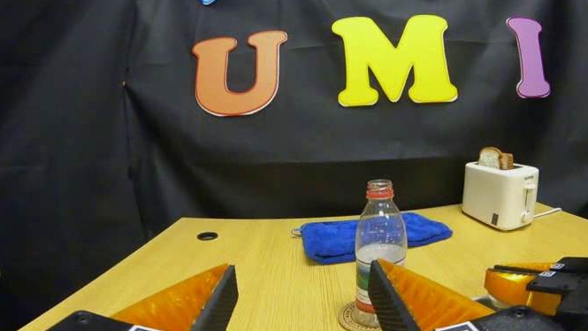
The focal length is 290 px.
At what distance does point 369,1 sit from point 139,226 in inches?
41.25

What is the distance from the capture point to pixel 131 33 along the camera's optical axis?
0.745 metres

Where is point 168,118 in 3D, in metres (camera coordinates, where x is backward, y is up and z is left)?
(-0.775, 0.156, 0.376)

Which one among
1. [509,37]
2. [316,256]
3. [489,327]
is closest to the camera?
[489,327]

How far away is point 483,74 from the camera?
0.639m

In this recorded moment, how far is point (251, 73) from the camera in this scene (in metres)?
0.758

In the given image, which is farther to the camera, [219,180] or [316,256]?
[219,180]

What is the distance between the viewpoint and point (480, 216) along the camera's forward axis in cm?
57.0

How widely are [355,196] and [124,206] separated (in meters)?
0.682

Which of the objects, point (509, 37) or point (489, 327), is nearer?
point (489, 327)

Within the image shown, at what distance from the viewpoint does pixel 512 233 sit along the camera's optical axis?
0.478 m

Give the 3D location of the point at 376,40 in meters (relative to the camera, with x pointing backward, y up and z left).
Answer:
(-0.681, 0.388, -0.223)

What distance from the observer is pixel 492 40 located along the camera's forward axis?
0.615 meters

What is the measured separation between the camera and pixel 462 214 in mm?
646

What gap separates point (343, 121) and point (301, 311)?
0.529m

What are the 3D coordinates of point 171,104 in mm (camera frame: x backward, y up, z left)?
(-772, 201, 367)

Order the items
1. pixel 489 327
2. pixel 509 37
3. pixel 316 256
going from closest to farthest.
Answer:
pixel 489 327
pixel 316 256
pixel 509 37

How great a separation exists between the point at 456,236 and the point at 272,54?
714 millimetres

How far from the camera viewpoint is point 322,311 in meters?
0.348

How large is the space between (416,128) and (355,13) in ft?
1.348

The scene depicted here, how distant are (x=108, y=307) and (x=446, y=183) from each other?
0.836 metres

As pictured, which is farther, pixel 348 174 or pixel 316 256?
pixel 348 174

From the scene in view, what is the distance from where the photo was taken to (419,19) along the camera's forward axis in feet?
2.129
